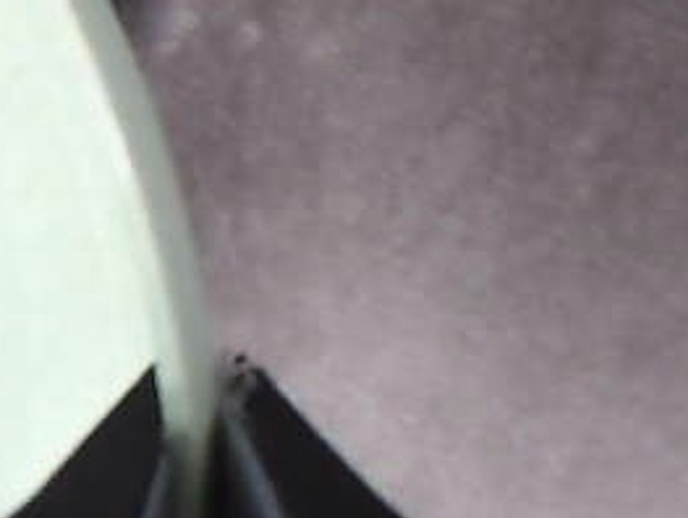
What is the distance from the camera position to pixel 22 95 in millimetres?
144

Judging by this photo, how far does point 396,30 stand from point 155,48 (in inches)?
3.23

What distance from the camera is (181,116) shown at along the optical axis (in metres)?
0.38

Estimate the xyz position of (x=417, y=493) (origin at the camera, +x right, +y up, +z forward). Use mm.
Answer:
(21, -67, 353)

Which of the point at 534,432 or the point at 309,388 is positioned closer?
the point at 534,432

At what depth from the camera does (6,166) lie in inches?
5.83

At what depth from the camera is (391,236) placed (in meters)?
0.35

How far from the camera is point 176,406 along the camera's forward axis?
4.53 inches

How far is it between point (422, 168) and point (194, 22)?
90mm

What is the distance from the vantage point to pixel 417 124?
0.35 metres

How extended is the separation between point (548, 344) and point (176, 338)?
23.8cm

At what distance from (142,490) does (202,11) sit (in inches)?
11.49

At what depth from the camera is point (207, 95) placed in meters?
0.37

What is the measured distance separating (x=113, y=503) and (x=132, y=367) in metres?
0.05

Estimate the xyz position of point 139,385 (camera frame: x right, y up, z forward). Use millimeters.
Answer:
(-21, -13, 120)

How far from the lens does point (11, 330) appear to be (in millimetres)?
156

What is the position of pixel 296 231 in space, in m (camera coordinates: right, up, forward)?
(-0.014, 0.008, 0.363)

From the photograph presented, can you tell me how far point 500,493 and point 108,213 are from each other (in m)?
0.23

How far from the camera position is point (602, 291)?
0.33m
